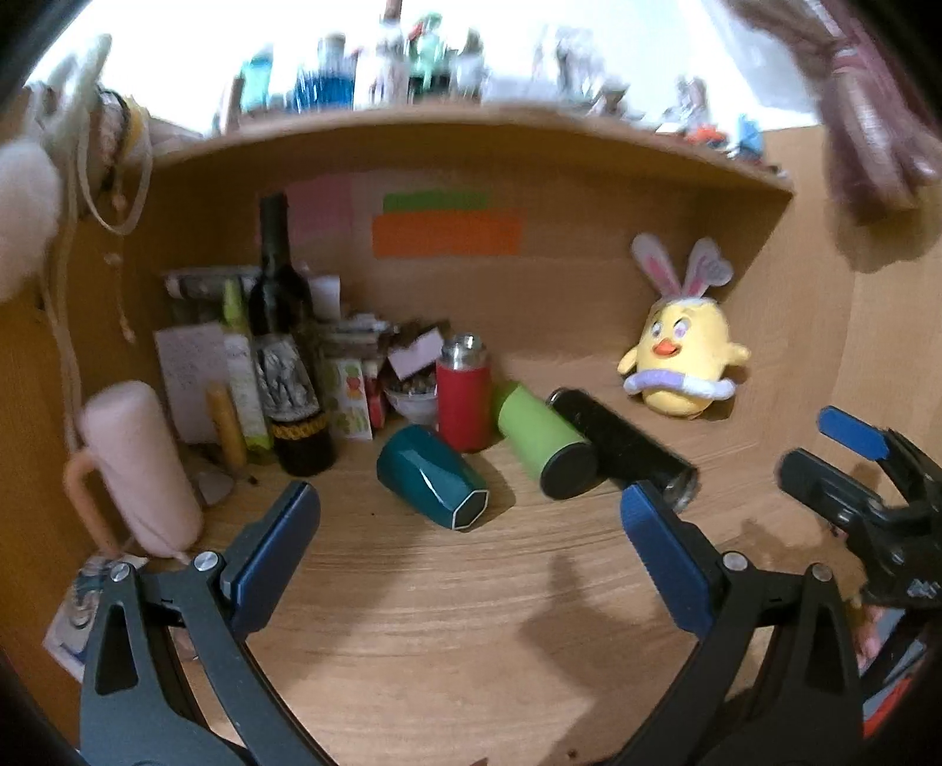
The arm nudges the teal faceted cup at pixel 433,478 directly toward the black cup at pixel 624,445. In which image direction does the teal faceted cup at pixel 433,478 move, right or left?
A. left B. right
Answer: B. right
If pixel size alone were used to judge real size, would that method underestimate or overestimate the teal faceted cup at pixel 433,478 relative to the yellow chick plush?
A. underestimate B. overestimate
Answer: B. overestimate
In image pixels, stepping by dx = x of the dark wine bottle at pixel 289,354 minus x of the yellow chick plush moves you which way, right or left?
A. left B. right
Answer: A. left
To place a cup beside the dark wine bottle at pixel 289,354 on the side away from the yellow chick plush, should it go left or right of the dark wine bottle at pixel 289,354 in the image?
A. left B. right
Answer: A. left
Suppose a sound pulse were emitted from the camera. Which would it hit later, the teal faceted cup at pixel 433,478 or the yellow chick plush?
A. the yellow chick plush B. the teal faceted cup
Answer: A. the yellow chick plush
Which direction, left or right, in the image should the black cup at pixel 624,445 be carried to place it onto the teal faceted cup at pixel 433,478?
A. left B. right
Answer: A. left
